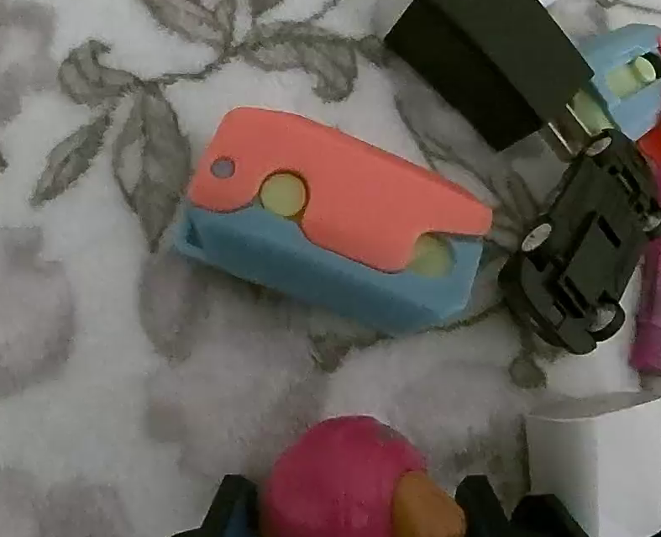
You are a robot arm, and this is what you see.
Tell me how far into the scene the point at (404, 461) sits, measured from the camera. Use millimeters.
98 mm
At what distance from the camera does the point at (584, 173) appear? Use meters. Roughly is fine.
0.13 m
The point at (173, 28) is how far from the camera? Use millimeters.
136 mm
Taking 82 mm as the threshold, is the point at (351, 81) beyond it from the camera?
yep
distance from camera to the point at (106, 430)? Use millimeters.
111 mm
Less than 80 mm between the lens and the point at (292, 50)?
nope
